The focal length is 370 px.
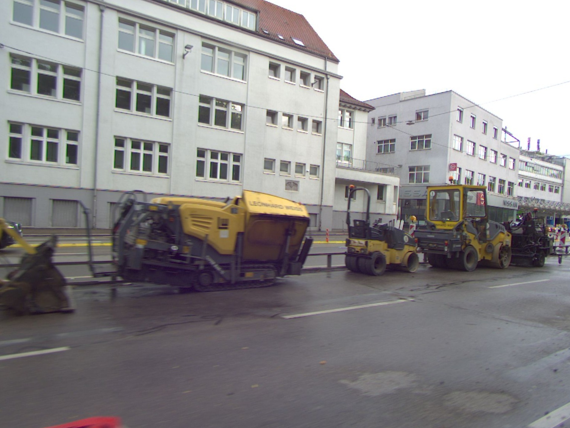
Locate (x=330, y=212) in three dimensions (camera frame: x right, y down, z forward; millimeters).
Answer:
(4079, -141, 33827)

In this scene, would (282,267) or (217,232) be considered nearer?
(217,232)

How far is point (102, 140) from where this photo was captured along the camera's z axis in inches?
902

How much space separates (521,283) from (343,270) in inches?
171

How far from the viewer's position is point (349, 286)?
806 centimetres

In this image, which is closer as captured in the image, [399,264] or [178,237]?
[178,237]

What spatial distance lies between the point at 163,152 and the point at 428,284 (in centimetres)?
2130

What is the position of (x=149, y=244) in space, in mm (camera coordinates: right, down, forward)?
(-2499, 543, 6579)

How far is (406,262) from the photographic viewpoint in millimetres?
11520

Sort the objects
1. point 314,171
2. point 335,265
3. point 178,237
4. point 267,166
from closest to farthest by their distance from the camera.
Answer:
point 178,237, point 335,265, point 267,166, point 314,171

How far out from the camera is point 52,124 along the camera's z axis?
2160 cm

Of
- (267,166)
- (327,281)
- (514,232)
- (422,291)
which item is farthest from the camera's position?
(267,166)

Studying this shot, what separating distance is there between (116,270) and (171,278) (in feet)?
3.32

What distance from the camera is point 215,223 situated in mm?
7201

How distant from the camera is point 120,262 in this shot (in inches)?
268

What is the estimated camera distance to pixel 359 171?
36.2m

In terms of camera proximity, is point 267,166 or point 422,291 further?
point 267,166

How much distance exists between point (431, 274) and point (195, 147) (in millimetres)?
20936

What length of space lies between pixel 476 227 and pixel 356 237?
4.84 metres

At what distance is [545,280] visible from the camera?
32.5ft

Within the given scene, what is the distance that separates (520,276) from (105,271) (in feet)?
35.0

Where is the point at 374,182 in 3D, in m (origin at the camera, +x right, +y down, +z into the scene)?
(9.15, -3.13, 38.49)

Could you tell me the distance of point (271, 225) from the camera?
8.00 metres
